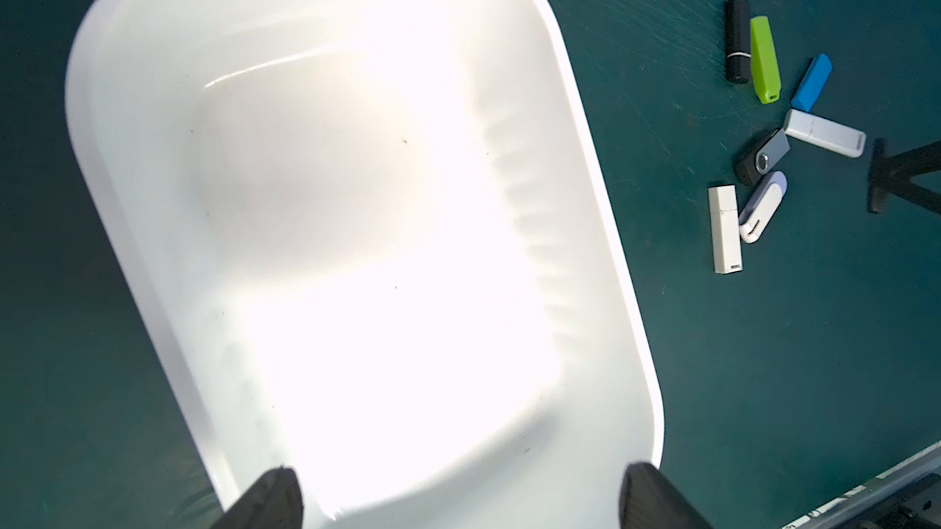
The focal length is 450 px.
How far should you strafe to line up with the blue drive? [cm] Maybe 27.3 centimetres to the right.
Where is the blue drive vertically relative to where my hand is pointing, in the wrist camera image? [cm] 1.2 centimetres up.
